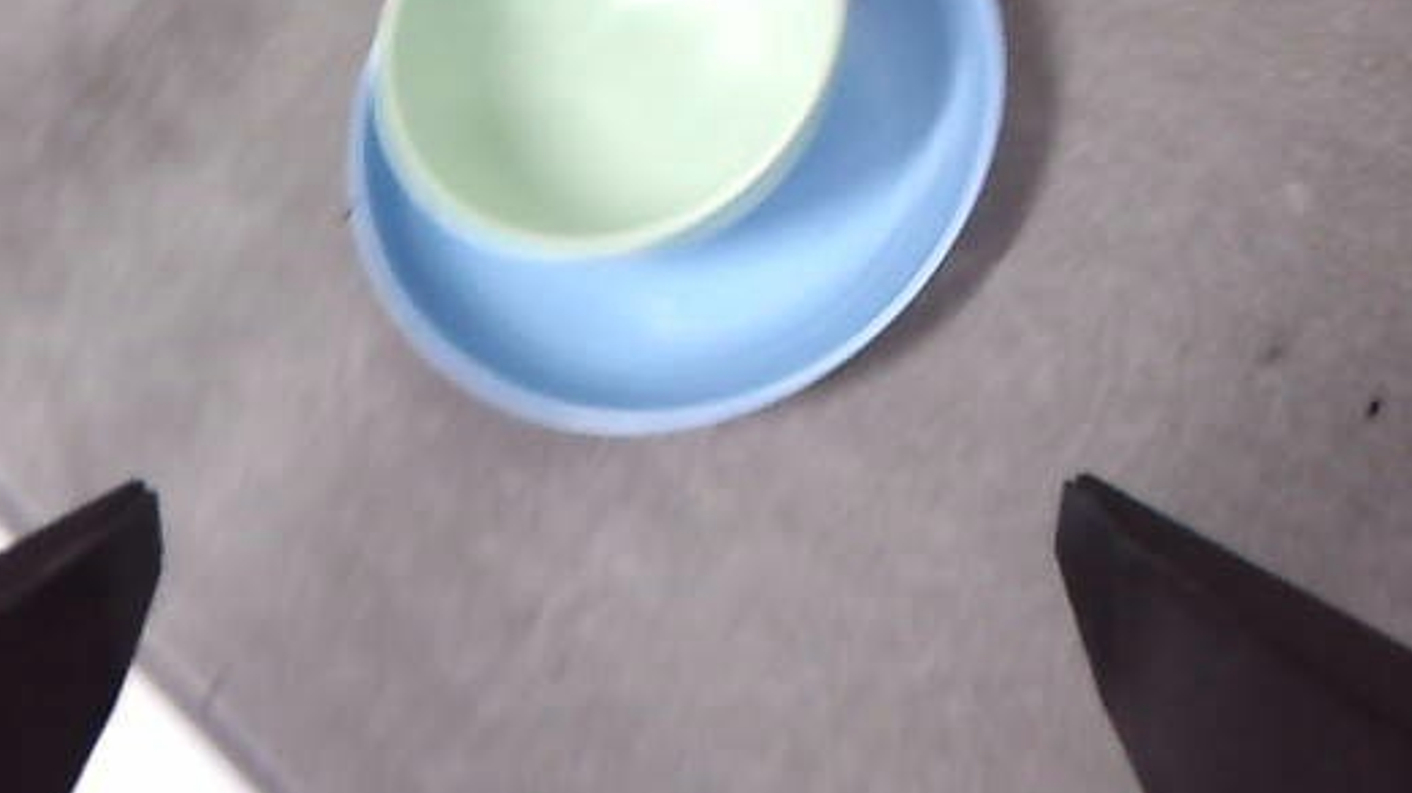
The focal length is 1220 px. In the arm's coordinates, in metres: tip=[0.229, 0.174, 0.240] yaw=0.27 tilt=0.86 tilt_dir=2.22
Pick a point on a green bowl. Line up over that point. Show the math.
Green bowl: at (615, 23)
Going straight down, the gripper lands at: (949, 668)
Gap right in the image ≈ -0.081 m
Gap up in the image ≈ 0.192 m
Image right, in the arm's axes = (cos(yaw), sin(yaw)) = (cos(0.27), sin(0.27)) = (0.964, 0.267)
Image up, in the arm's axes = (-sin(yaw), cos(yaw)) = (-0.267, 0.964)
Move = gap right × image right + gap up × image up = -0.081 × (0.964, 0.267) + 0.192 × (-0.267, 0.964) = (-0.129, 0.163) m
Target = tip + move = (0.229, 0.174) + (-0.129, 0.163) = (0.100, 0.337) m
Length of the move = √((-0.129)² + 0.163²) = 0.208 m
Lined up before the move (within 0.02 m)? 0.208 ≥ 0.02, so no
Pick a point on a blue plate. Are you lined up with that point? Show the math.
Blue plate: at (685, 335)
Going straight down, the gripper lands at: (949, 668)
Gap right in the image ≈ -0.063 m
Gap up in the image ≈ 0.090 m
Image right, in the arm's axes = (cos(yaw), sin(yaw)) = (cos(0.27), sin(0.27)) = (0.964, 0.267)
Image up, in the arm's axes = (-sin(yaw), cos(yaw)) = (-0.267, 0.964)
Move = gap right × image right + gap up × image up = -0.063 × (0.964, 0.267) + 0.090 × (-0.267, 0.964) = (-0.085, 0.070) m
Target = tip + move = (0.229, 0.174) + (-0.085, 0.070) = (0.144, 0.244) m
Length of the move = √((-0.085)² + 0.070²) = 0.110 m
Lined up (within 0.02 m)? 0.110 ≥ 0.02, so no
